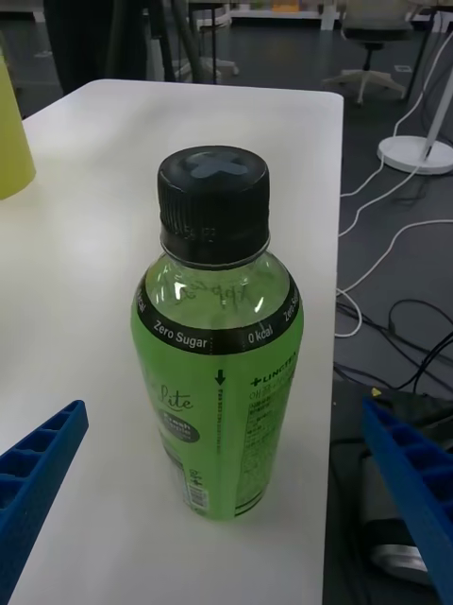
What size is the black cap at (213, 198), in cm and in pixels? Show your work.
True size ≈ 3.5 cm
Edges: (213, 146), (213, 267)
Size in the image = 267 - 146 = 121 px
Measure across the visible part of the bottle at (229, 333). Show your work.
True size ≈ 5.8 cm
Edges: (132, 315), (298, 347)
Size in the image = √((298 - 132)² + (347 - 315)²) = 169 px
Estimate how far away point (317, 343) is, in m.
0.323
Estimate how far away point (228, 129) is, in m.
0.668
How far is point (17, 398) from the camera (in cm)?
28.6
